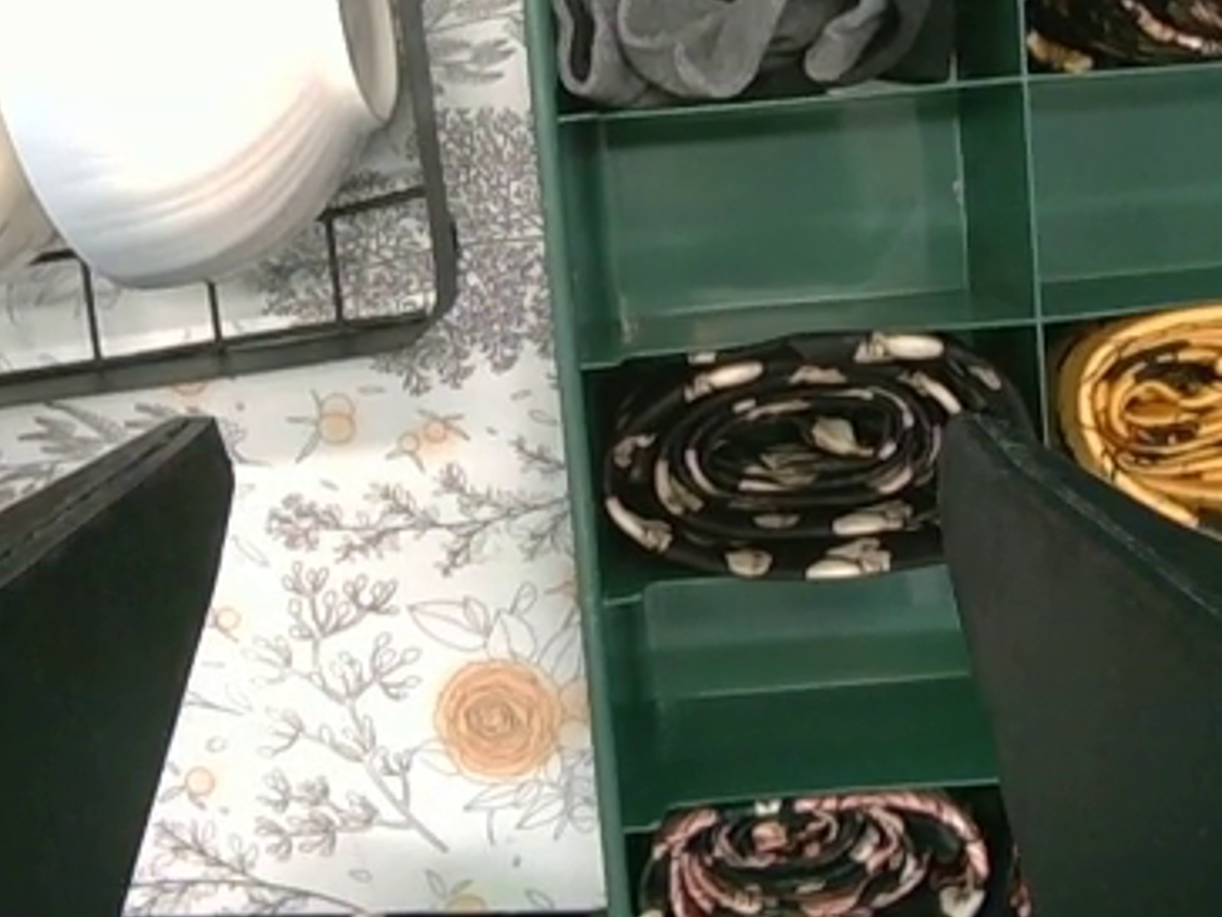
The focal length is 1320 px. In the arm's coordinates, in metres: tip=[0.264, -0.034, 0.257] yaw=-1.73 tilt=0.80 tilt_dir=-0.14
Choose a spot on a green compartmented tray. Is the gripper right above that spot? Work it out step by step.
Green compartmented tray: pixel (562, 300)
Where the gripper would land: (613, 284)
Error right in the picture ≈ -0.011 m
Error up in the picture ≈ 0.002 m
Picture right, in the arm's axes = (cos(yaw), sin(yaw)) = (cos(-1.73), sin(-1.73)) = (-0.159, -0.987)
Picture up, in the arm's axes = (-sin(yaw), cos(yaw)) = (0.987, -0.159)
Move = error right × picture right + error up × picture up = -0.011 × (-0.159, -0.987) + 0.002 × (0.987, -0.159) = (0.004, 0.011) m
Target = tip + move = (0.264, -0.034) + (0.004, 0.011) = (0.268, -0.023) m
Distance to move = √(0.004² + 0.011²) = 0.012 m
Lined up (within 0.02 m)? 0.012 < 0.02, so yes
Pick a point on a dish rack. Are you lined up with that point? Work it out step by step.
Dish rack: pixel (25, 374)
Where the gripper would land: (613, 284)
Error right in the picture ≈ -0.168 m
Error up in the picture ≈ -0.025 m
Picture right, in the arm's axes = (cos(yaw), sin(yaw)) = (cos(-1.73), sin(-1.73)) = (-0.159, -0.987)
Picture up, in the arm's axes = (-sin(yaw), cos(yaw)) = (0.987, -0.159)
Move = error right × picture right + error up × picture up = -0.168 × (-0.159, -0.987) + (-0.025) × (0.987, -0.159) = (0.002, 0.170) m
Target = tip + move = (0.264, -0.034) + (0.002, 0.170) = (0.266, 0.136) m
Distance to move = √(0.002² + 0.170²) = 0.170 m
Lined up (within 0.02 m)? 0.170 ≥ 0.02, so no
